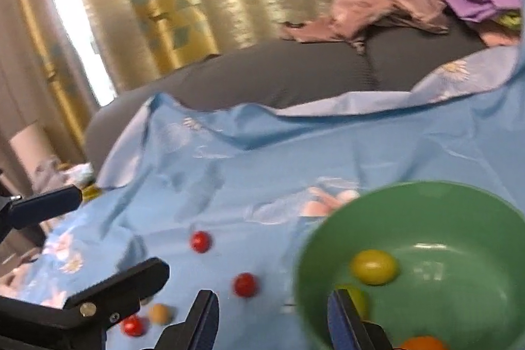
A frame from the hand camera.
Would the yellow-green fruit near 373,267 be right of centre in a horizontally flipped copy of this image?
no
If air were blown at the green bowl near 471,284 from the photo's middle outward, which way would the green bowl near 471,284 be pushed, right or left?
right
